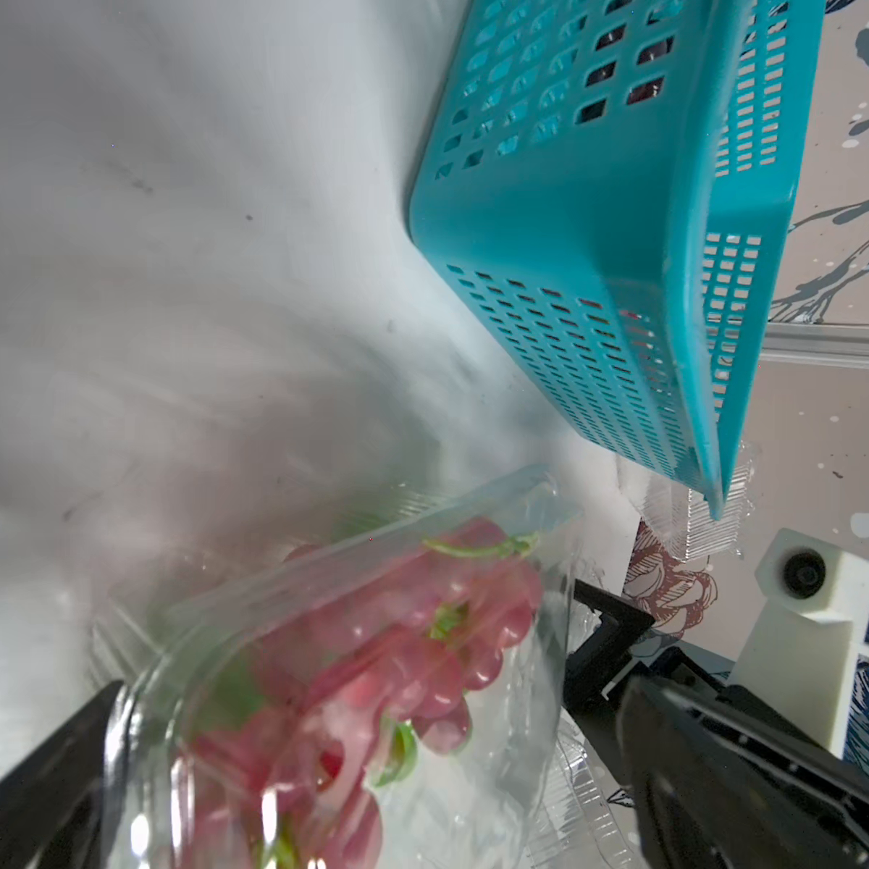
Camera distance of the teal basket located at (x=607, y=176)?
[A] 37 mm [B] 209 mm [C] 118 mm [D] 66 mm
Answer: C
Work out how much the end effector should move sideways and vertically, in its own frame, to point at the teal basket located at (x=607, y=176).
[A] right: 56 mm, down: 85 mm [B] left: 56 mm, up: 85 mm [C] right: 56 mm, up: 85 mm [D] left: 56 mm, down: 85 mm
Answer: C
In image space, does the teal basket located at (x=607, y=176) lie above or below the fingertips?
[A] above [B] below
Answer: A
